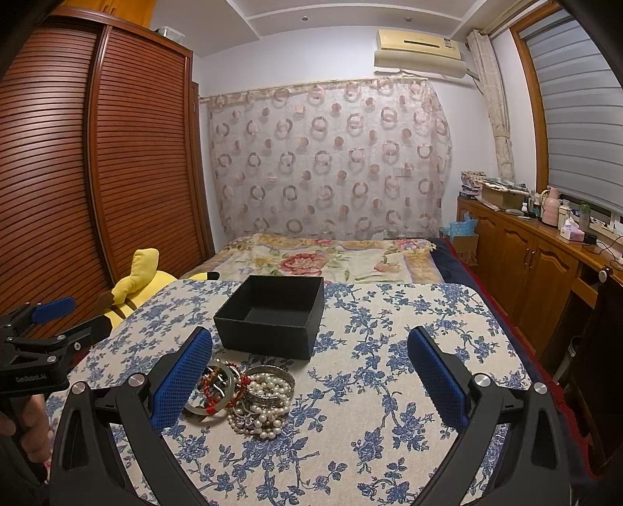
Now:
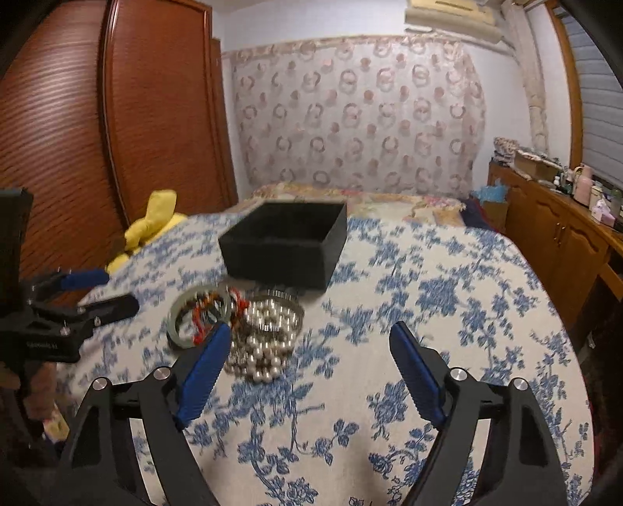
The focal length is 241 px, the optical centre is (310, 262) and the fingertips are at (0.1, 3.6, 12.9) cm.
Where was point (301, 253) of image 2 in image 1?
[287, 331]
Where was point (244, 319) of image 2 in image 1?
[247, 391]
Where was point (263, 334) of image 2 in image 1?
[263, 401]
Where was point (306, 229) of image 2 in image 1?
[289, 303]
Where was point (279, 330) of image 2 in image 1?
[276, 398]
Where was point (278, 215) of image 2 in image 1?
[263, 287]
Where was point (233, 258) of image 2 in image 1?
[228, 334]
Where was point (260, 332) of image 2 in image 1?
[261, 400]
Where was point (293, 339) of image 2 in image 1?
[288, 404]
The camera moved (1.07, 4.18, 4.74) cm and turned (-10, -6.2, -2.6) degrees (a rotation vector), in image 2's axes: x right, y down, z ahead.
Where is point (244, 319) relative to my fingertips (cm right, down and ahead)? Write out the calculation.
Match in image 1: (247, 391)
Lens distortion: too large to triangulate
Depth by eye ≈ 19.3 cm
Right of the camera ≈ -5.5 cm
Down from the camera ≈ 4.8 cm
Offset = (right, down, depth) − fingertips = (-5.5, 4.8, 19.3) − (0.1, 3.6, 12.9) = (-5.6, 1.2, 6.4) cm
Is that point where the fingertips would close? no
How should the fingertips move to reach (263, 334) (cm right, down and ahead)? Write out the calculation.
Match in image 1: (263, 401)
Lens distortion: too large to triangulate
Depth by eye ≈ 18.8 cm
Right of the camera ≈ -3.8 cm
Down from the camera ≈ 5.9 cm
Offset = (right, down, depth) − fingertips = (-3.8, 5.9, 18.8) − (0.1, 3.6, 12.9) = (-3.9, 2.3, 5.9) cm
Is that point where the fingertips would close? no
